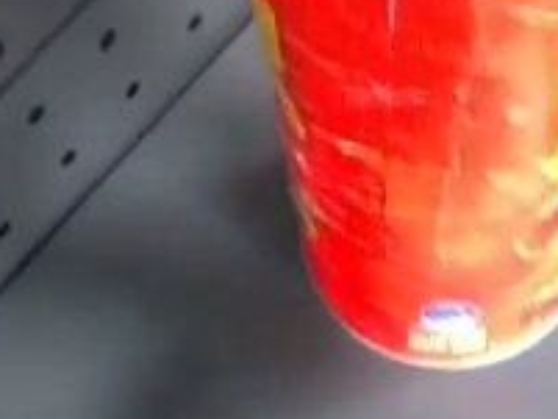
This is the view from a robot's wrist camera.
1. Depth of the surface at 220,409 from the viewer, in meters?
Depth: 0.201 m.
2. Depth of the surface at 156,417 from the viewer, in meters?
Depth: 0.201 m.
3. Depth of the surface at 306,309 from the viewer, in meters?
Depth: 0.212 m.
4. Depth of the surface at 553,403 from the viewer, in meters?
Depth: 0.197 m.
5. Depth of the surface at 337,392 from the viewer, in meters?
Depth: 0.200 m.
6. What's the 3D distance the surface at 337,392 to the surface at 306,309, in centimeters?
I'd say 2.2 cm.
